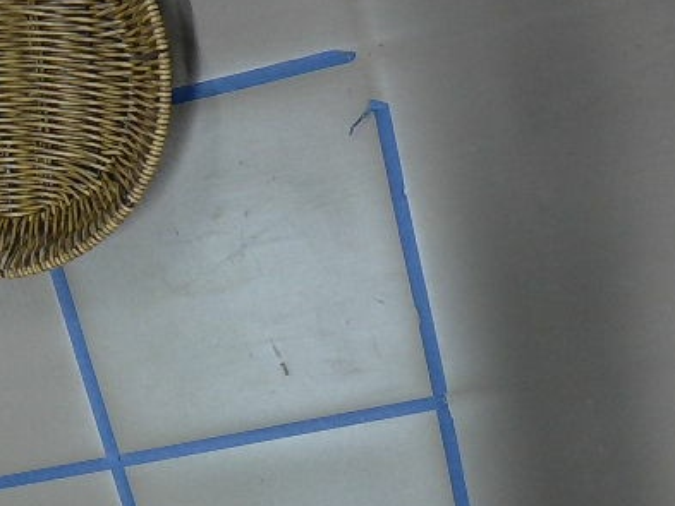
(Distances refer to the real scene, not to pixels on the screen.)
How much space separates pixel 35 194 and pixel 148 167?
0.09 metres

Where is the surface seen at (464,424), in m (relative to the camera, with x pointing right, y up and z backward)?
(0.088, -0.119, -0.548)

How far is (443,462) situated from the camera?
55.5cm

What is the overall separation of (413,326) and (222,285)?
13.1 centimetres

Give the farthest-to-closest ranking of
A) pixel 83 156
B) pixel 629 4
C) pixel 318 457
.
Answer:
pixel 318 457 > pixel 83 156 > pixel 629 4

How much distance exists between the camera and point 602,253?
51.4 centimetres

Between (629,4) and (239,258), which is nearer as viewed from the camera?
(629,4)

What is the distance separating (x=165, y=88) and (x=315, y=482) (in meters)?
0.29

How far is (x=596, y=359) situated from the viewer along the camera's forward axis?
52.9 cm

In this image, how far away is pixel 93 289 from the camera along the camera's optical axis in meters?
0.55

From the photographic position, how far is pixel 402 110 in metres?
0.51

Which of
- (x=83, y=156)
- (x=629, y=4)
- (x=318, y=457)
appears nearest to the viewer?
(x=629, y=4)

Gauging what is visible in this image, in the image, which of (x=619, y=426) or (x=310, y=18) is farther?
(x=619, y=426)

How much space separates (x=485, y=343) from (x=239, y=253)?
17.5 centimetres

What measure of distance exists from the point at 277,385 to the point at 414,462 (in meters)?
0.11

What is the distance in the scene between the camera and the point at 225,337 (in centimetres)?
55.0

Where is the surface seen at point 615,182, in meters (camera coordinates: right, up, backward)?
(0.175, 0.044, -0.503)

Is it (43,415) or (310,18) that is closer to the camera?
(310,18)

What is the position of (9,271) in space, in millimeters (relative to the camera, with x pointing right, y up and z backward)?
(-209, -12, -516)

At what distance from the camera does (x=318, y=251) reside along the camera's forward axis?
53.2 centimetres

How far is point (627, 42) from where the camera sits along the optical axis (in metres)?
0.48

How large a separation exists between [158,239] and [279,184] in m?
0.09

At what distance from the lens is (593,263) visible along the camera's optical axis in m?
0.52
